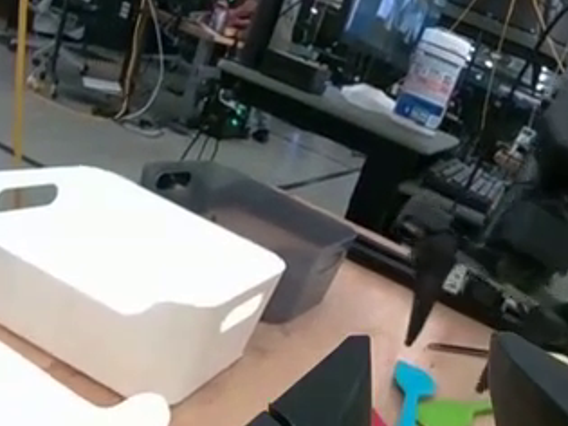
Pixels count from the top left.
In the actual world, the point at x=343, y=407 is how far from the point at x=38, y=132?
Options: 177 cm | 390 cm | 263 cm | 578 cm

390 cm

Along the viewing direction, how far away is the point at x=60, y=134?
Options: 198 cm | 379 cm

379 cm

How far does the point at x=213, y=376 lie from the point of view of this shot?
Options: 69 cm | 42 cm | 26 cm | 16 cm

42 cm

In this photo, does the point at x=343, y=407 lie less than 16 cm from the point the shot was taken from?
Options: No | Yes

Yes

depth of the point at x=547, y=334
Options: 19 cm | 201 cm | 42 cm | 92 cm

42 cm

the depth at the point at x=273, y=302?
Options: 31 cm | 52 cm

52 cm

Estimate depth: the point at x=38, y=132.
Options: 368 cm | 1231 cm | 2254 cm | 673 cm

368 cm

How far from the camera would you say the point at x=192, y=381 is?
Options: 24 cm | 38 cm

38 cm

